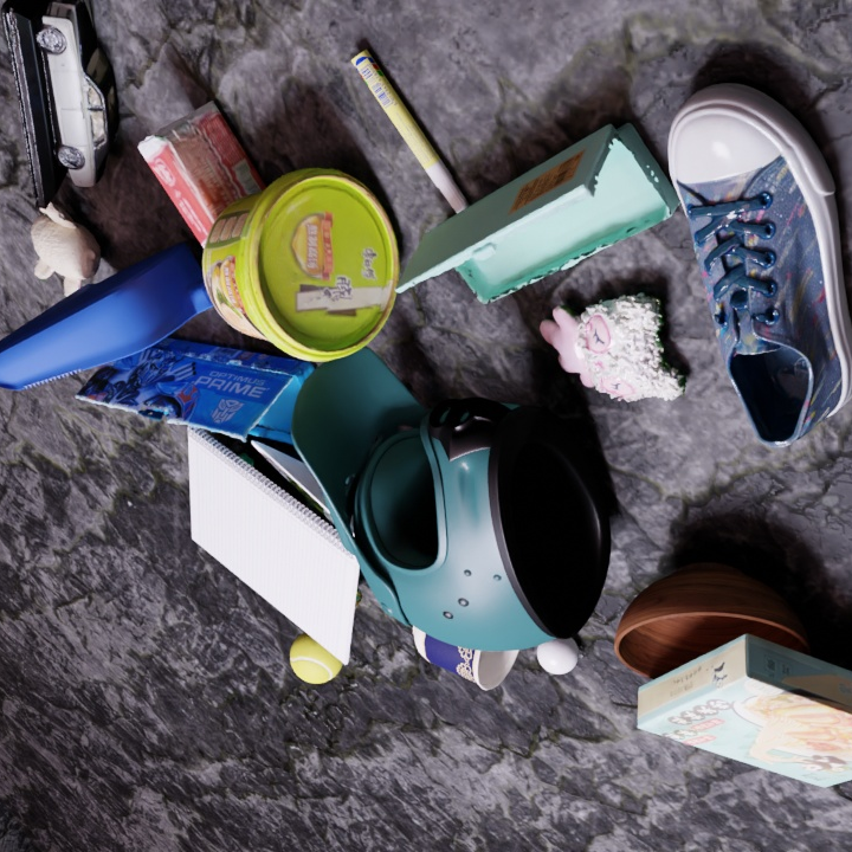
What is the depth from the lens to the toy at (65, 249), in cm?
109.5
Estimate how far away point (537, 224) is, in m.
0.702
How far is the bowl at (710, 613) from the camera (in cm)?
86.9
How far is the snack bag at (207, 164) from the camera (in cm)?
89.0
